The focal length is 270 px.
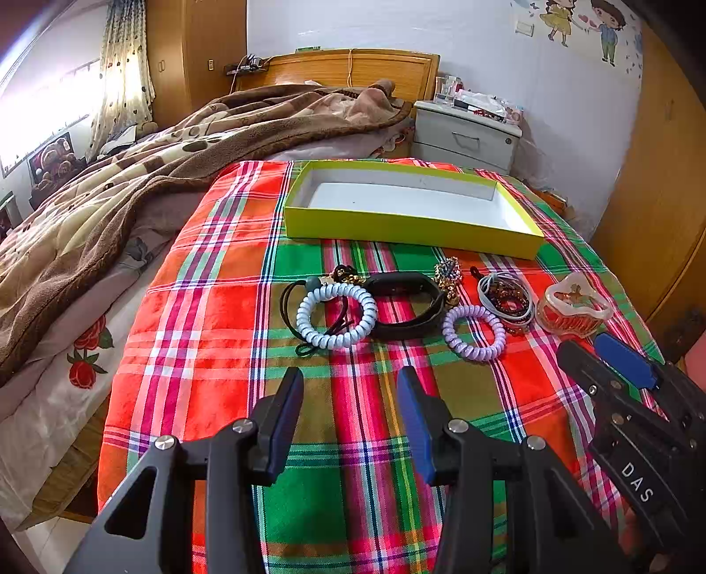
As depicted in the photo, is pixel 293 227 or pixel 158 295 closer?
pixel 158 295

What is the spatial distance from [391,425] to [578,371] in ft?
0.37

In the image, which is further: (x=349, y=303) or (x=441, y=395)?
(x=349, y=303)

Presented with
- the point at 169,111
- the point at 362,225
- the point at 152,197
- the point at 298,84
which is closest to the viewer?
the point at 362,225

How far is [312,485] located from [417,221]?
0.22 meters

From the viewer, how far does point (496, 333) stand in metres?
0.18

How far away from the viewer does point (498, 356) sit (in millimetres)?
174

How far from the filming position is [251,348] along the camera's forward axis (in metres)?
0.17

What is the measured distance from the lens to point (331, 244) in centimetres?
25.4

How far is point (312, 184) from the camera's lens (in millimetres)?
340

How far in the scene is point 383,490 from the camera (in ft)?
0.38

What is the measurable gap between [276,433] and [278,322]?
120 mm

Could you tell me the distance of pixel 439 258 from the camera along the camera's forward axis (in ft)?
0.81

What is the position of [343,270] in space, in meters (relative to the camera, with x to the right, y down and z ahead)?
(-0.004, -0.026, 0.212)

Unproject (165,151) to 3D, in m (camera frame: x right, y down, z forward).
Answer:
(-0.586, -0.485, 0.615)

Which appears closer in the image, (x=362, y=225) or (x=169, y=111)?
(x=362, y=225)

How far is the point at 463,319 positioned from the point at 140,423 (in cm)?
24.4

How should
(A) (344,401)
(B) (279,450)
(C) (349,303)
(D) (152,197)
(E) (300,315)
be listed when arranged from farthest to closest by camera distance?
(D) (152,197) → (C) (349,303) → (E) (300,315) → (A) (344,401) → (B) (279,450)

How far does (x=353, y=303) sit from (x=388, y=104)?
935 mm

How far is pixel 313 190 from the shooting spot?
33.3cm

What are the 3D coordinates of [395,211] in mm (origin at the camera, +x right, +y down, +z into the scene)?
(53, -106, 298)

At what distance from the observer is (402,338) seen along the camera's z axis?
7.13 inches

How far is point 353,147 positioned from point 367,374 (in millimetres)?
676
